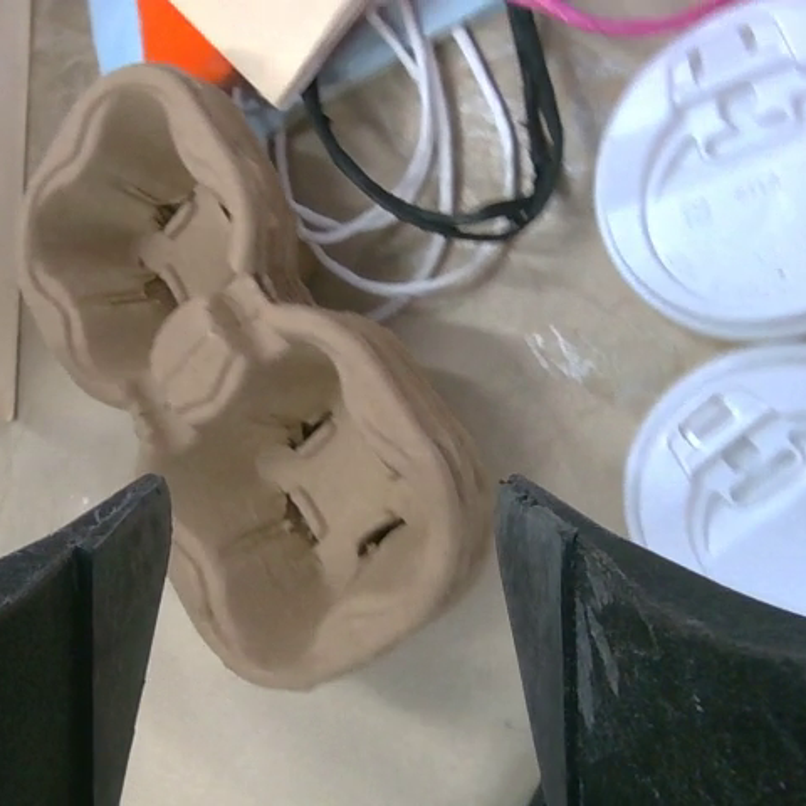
> answer left or right: which way must the white lid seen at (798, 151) move to be horizontally centred in the image?
left
> Relative to the white lid, is the brown cup carrier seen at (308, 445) on the left or the right in the image?
left
> Would going 0.029 meters forward leave the gripper's fingertips short of the brown cup carrier?
yes
